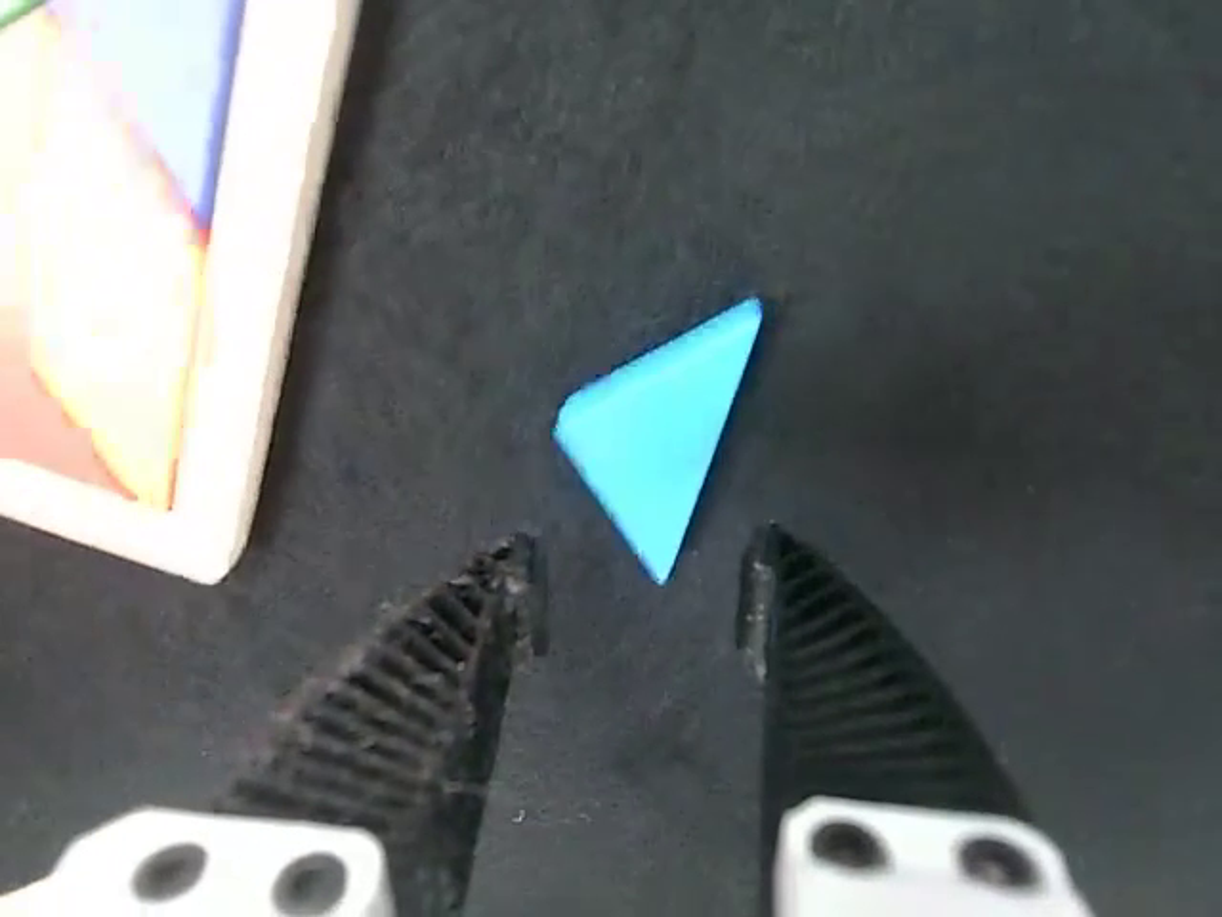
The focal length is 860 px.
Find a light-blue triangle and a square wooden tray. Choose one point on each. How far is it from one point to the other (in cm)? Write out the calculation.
Light-blue triangle: at (659, 430), depth ≈ 13.7 cm
Square wooden tray: at (268, 289), depth ≈ 13.2 cm
Difference in the image plane ≈ 6.4 cm
Depth difference = 13.7 − 13.2 = 0.5 cm
Distance = √(difference in the image plane² + depth difference²) = √(6.4² + 0.5²) = 6.4 cm
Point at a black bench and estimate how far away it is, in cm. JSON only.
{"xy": [993, 230], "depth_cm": 12.8}
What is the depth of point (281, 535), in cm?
16.1
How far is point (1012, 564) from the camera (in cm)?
15.5
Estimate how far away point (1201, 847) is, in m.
0.188
